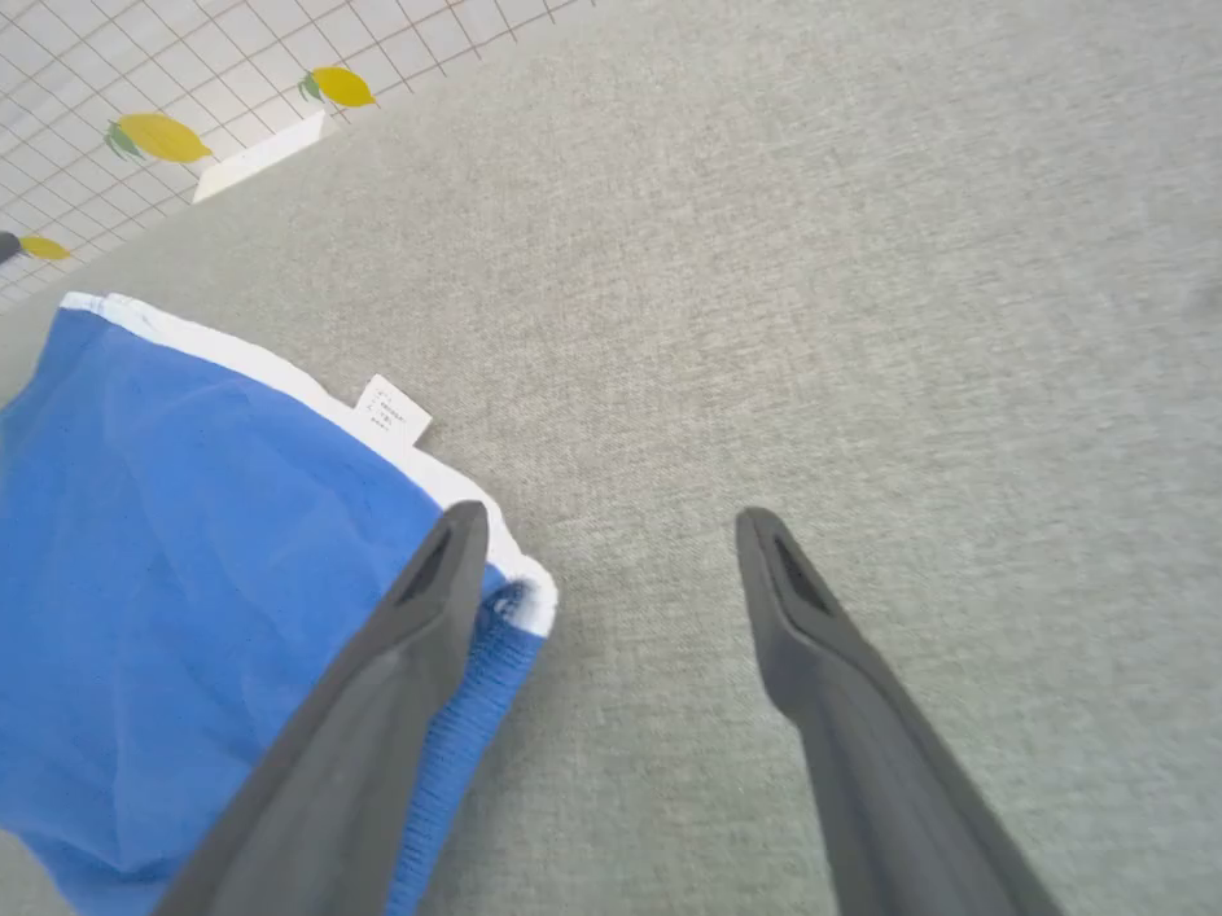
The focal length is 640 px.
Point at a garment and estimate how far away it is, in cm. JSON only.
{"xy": [141, 578], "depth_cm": 20.4}
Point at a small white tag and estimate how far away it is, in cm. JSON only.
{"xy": [389, 410], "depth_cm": 20.6}
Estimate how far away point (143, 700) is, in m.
0.179
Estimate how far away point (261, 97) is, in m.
0.780
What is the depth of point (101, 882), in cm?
16.6
